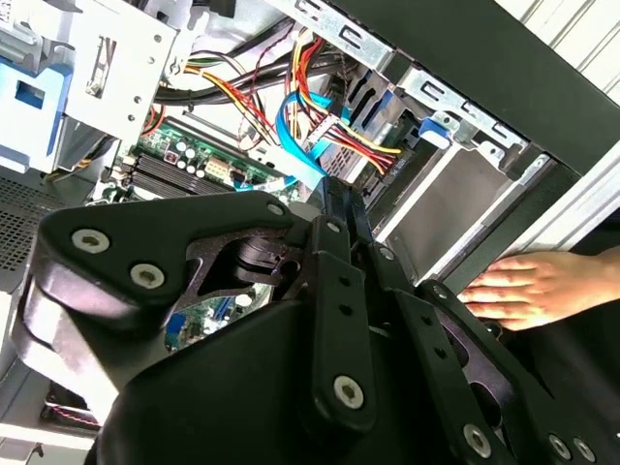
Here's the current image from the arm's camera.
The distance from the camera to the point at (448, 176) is 31.0 centimetres.
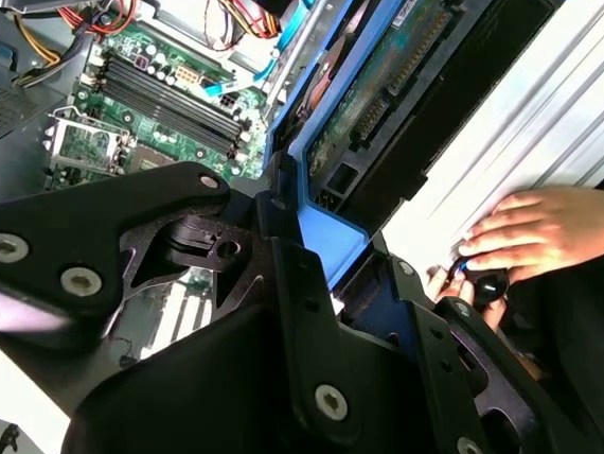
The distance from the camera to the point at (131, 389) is 5.9 centimetres.
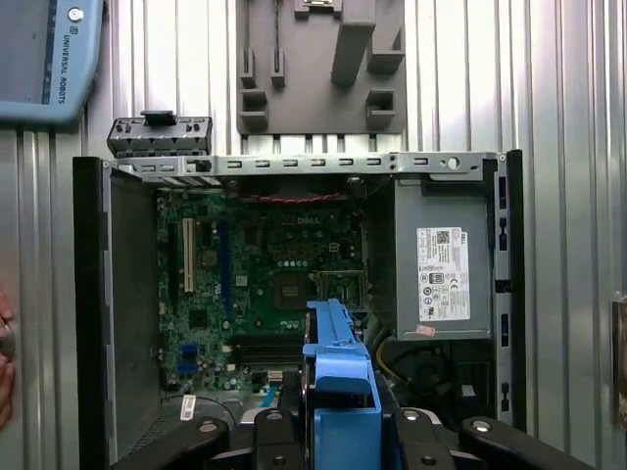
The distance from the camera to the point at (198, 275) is 45.7 centimetres.
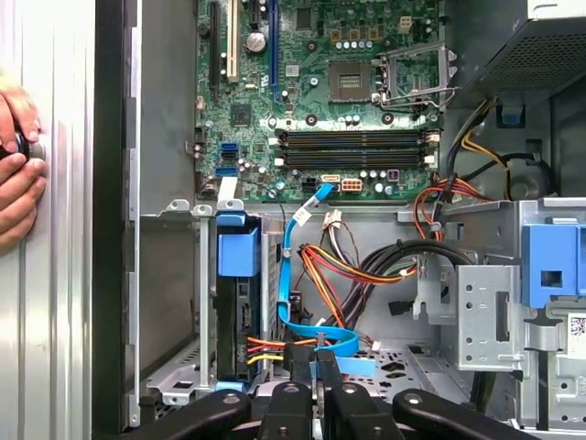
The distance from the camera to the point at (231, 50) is 35.9 centimetres.
